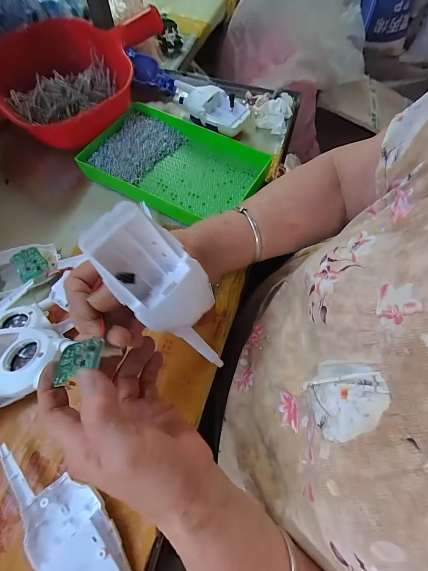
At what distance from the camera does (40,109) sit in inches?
17.23

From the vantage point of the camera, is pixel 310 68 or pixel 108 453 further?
pixel 310 68

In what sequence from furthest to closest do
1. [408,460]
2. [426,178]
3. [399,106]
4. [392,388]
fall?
[399,106] > [426,178] > [392,388] > [408,460]

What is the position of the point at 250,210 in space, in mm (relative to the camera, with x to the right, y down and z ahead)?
(39, -79, 301)

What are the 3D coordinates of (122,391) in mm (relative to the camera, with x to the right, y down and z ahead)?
(-75, 87, 235)

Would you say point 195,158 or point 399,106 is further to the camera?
point 399,106

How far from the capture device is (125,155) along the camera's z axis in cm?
42.4

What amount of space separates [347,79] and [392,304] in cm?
118.4

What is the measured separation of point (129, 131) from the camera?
1.454 feet

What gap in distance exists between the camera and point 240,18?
74.4 cm

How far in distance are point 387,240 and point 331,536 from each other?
0.614 feet

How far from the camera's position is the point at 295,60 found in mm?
826

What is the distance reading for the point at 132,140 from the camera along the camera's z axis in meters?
0.440

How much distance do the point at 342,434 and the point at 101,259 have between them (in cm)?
19.1

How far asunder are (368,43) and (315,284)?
2079mm

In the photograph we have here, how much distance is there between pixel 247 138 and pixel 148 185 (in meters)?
0.201

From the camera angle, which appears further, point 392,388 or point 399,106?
point 399,106

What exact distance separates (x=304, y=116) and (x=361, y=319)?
1.037 meters

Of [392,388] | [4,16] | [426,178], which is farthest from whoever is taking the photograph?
[4,16]

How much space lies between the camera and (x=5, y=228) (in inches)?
15.80

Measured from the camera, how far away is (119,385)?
0.236 metres

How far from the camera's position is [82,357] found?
21.1 cm

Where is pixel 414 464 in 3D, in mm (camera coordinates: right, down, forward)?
(99, 89, 138)
